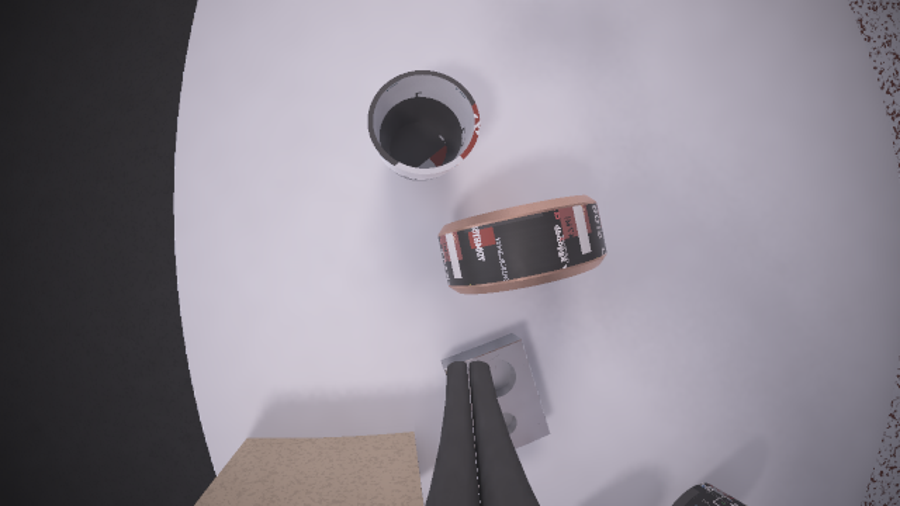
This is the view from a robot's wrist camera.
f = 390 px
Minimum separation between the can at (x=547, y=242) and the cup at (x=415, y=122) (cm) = 2.4 cm
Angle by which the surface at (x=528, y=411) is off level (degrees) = 0 degrees
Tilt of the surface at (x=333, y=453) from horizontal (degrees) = 90 degrees
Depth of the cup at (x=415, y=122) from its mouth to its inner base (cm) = 5.2 cm
